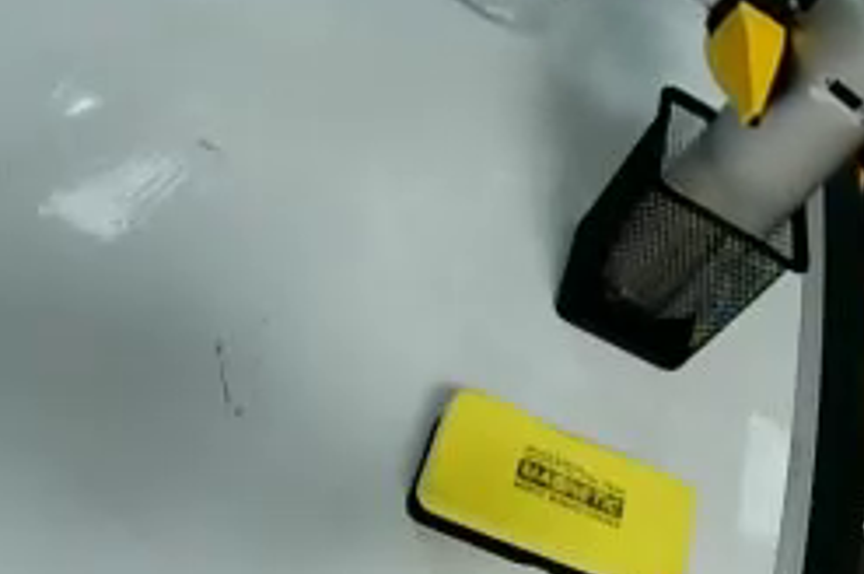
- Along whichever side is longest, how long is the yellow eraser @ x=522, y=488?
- 110 mm
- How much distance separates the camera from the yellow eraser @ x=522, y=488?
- 272 mm
